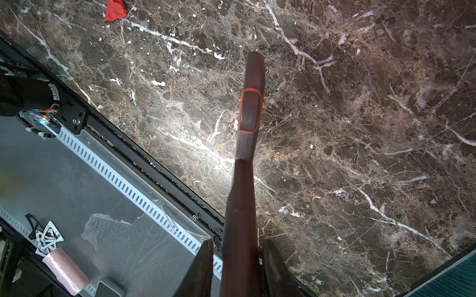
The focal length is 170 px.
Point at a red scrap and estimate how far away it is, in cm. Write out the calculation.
Pixel: (116, 12)
Opposite edges: (105, 11), (126, 11)
Size in pixels = 126 - 105 = 21 px
Real size: about 4.2 cm
Distance from the camera = focal length * real size / size in pixels = 170 * 4.2 / 21 = 34.0 cm
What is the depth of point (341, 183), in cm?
31.3
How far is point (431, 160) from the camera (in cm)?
27.8
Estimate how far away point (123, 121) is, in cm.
37.6
